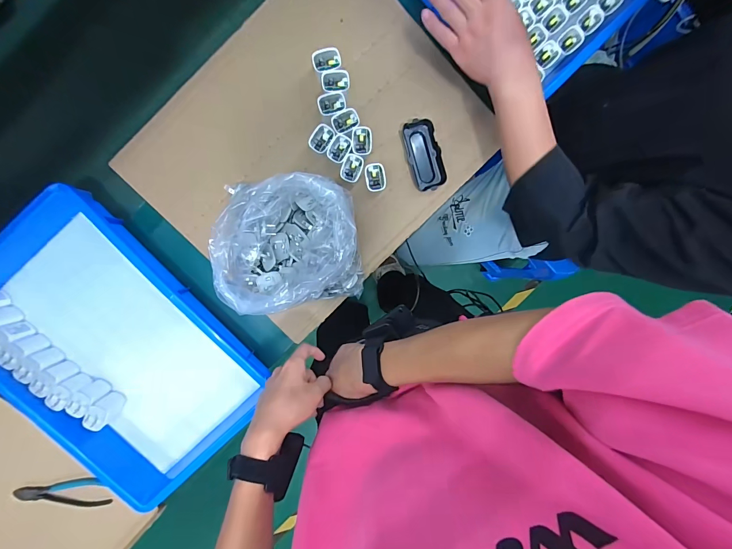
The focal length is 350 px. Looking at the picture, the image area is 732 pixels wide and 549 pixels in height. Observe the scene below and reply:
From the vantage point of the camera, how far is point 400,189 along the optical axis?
0.600 meters

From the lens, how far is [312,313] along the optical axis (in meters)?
0.601

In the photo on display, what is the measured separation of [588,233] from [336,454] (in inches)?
17.11

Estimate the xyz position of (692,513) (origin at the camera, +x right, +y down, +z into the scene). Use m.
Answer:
(0.142, 0.104, 0.151)

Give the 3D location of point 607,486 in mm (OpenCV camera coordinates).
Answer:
(131, 115, 189)

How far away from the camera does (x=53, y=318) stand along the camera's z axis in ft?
1.900

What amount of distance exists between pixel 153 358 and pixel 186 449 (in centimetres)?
17.1

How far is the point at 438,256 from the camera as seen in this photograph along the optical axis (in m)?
0.847

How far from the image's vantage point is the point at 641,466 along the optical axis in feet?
0.589

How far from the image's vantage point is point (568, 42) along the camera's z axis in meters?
0.544

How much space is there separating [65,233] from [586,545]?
2.382 ft

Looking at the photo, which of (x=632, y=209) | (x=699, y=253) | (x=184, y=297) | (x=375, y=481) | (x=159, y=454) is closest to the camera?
(x=375, y=481)

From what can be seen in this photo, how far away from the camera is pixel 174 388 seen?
0.619 metres

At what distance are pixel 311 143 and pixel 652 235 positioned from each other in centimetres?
47.6

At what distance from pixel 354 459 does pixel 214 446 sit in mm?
314

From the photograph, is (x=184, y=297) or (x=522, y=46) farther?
(x=184, y=297)

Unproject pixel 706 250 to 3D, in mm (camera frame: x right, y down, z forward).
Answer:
(388, -27, 397)

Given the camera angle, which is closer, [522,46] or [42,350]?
[522,46]

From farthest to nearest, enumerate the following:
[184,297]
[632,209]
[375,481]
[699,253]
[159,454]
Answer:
[159,454] > [184,297] > [632,209] > [699,253] > [375,481]

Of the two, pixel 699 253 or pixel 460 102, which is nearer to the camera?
pixel 699 253

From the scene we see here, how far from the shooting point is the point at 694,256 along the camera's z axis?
1.323 ft

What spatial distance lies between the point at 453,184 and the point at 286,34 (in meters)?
0.347

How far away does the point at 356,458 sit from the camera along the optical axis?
387 mm
